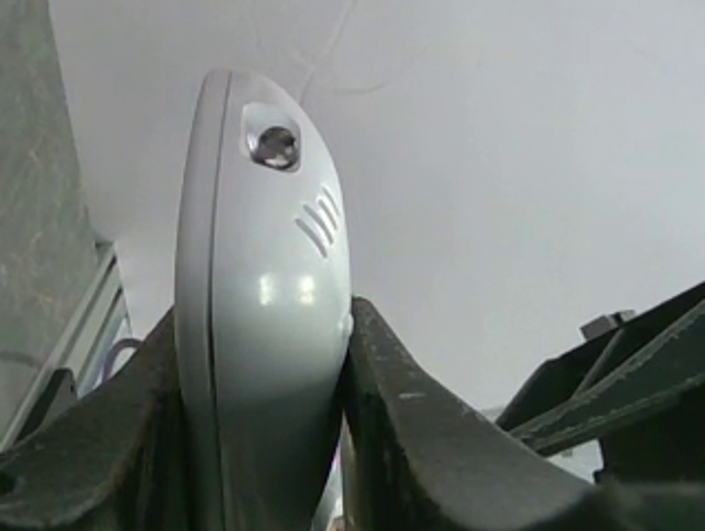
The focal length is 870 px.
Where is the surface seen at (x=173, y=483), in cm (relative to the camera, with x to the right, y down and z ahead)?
(-2.0, 2.4, 9.8)

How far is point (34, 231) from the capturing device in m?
0.564

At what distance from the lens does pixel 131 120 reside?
717 millimetres

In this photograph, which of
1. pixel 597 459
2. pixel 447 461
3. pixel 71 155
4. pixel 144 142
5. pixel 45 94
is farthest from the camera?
pixel 144 142

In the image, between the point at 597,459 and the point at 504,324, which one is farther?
the point at 504,324

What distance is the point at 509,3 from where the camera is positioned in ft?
2.338

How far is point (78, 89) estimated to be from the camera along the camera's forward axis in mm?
699

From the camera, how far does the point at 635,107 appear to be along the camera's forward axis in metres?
0.758

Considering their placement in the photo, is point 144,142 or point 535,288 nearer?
point 144,142

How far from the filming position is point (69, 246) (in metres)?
0.638

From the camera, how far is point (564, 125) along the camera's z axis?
75.9cm

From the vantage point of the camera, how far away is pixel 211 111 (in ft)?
0.342

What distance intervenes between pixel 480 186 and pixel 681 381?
59.6cm

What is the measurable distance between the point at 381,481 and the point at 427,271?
72.2cm

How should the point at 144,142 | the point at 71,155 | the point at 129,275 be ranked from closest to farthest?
1. the point at 71,155
2. the point at 144,142
3. the point at 129,275

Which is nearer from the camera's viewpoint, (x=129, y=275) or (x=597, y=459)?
(x=597, y=459)

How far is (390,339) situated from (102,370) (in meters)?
0.595

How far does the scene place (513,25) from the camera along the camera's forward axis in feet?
2.362

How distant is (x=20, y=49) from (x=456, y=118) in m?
0.363

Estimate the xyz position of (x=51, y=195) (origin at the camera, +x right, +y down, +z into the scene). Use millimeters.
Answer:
(-218, -50, 610)

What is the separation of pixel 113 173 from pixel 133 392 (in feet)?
2.180

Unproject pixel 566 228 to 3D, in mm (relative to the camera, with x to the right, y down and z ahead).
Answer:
(192, -34, 799)

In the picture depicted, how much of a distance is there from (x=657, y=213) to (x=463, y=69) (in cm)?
22.6
